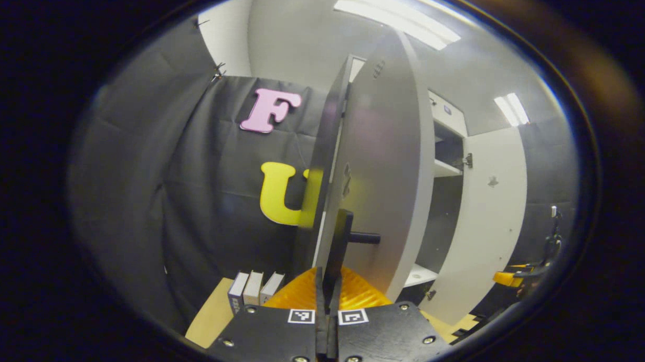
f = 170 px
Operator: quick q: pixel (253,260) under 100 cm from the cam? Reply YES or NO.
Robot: YES
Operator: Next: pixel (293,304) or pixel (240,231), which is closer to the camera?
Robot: pixel (293,304)
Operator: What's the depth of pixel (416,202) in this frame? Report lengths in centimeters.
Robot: 8.8 cm
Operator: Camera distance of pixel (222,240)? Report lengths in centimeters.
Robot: 60.3 cm
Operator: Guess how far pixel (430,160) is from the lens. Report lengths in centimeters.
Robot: 9.1 cm
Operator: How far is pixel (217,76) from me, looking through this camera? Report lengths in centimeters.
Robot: 69.0 cm
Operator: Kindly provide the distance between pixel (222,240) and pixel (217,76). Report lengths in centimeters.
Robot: 106.8 cm
